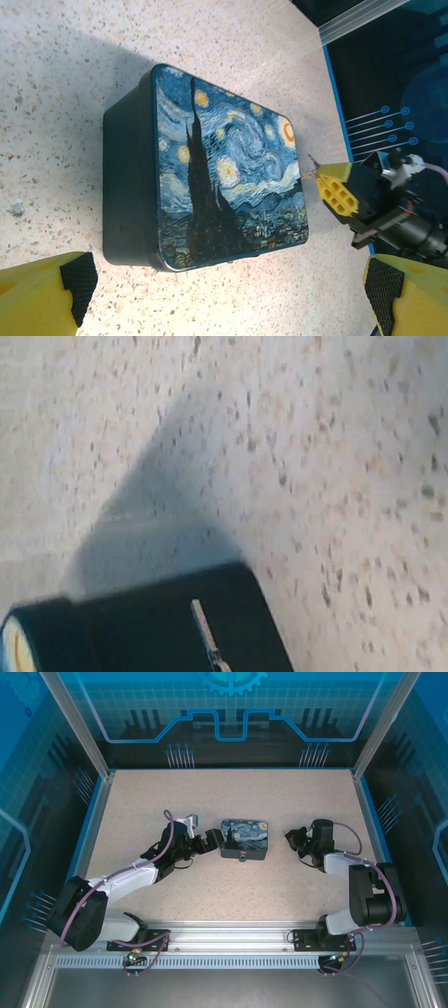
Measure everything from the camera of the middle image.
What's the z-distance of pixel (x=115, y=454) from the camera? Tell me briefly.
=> 270 millimetres from the camera.
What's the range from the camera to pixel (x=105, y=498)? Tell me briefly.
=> Looks like 288 millimetres.
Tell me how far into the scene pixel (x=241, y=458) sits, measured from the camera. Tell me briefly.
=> Pixel (x=241, y=458) sits about 189 millimetres away.
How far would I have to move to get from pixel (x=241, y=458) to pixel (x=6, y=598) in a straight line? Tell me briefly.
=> ~372 millimetres
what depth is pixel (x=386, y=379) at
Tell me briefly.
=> Looks like 137 millimetres.
